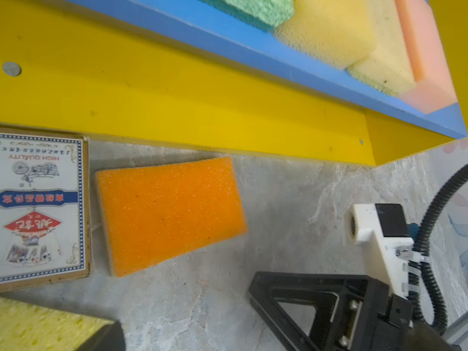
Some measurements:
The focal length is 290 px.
Scanning upward from the bottom edge of the image, which of the dull yellow sponge near 21,337 or the orange sponge near 170,208 do you hit last?
A. the dull yellow sponge
B. the orange sponge
-> B
For 'the gripper does not have the orange sponge near 170,208 on its ___ side' to be accurate in the camera view, which word goes in the blank, left or right?
A. right
B. left
-> A
Suppose an object were set at the exact midpoint of the orange sponge near 170,208 and the dull yellow sponge near 21,337. Would it show up right of the orange sponge near 170,208 in the image?
A. yes
B. no
-> B
